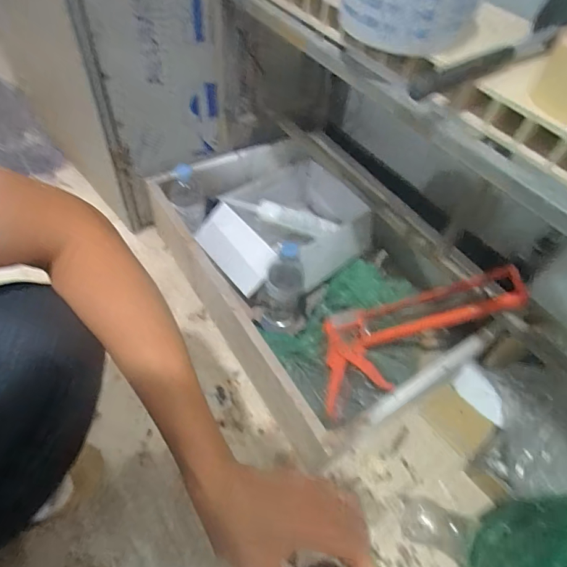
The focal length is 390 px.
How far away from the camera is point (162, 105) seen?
0.69 meters

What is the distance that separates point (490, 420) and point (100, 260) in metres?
0.66

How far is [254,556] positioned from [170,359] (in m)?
0.16

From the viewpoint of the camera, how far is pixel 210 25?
2.097 ft

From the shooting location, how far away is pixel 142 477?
0.61 m

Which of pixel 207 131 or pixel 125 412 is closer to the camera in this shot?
pixel 125 412

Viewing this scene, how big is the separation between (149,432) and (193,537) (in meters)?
0.17

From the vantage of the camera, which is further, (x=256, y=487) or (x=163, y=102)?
(x=163, y=102)

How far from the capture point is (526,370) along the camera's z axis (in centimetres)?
66.4

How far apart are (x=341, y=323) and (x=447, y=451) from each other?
10.98 inches

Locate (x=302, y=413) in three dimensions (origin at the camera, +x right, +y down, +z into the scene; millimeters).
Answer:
(27, 182, 547)

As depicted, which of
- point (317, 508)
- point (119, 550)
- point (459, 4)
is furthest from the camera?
point (119, 550)

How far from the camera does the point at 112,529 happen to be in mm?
564

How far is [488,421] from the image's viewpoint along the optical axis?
0.67m

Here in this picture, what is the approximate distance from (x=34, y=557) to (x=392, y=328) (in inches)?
23.90

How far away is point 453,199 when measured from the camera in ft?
2.72

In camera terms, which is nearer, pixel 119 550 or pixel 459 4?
pixel 459 4

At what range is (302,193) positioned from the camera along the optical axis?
938 mm

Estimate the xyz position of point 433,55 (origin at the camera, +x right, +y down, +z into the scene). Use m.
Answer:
(0.157, -0.238, 0.409)

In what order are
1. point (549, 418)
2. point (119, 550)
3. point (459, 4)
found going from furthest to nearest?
point (549, 418) → point (119, 550) → point (459, 4)

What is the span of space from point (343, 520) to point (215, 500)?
0.329 feet

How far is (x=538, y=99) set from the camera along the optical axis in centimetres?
37.6

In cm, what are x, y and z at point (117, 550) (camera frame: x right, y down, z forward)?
(-23.4, 37.5, 55.1)
